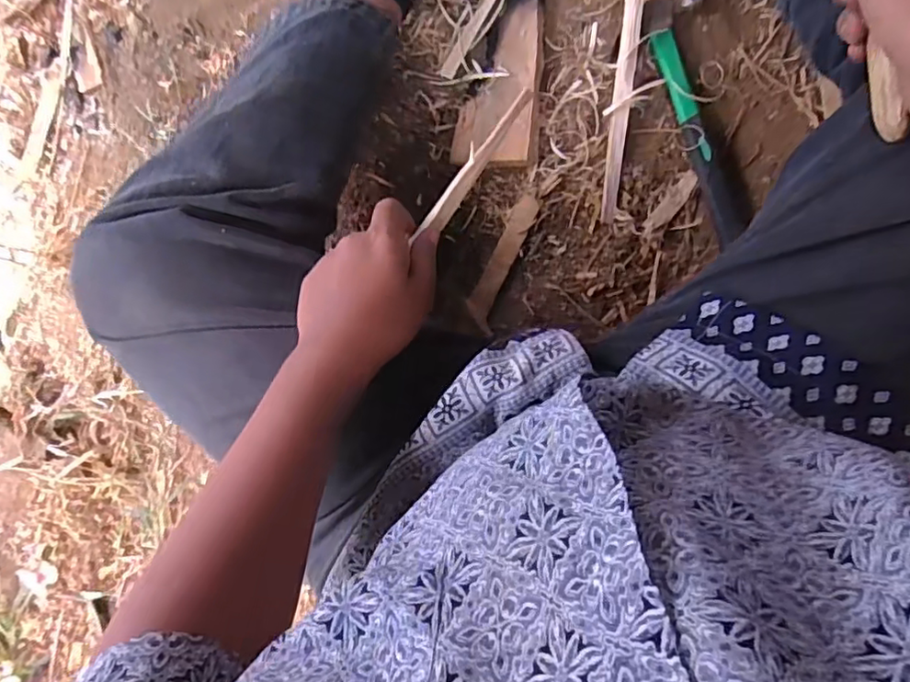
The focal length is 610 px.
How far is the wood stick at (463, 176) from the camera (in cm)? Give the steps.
Opposite edges: (528, 88), (429, 231)
Physical size ≈ 14.9 cm
Apparent size = √((528 − 429)² + (231 − 88)²) = 174 px
Depth = focal length × physical size ÷ apparent size = 610 × 14.9 ÷ 174 = 52.2 cm
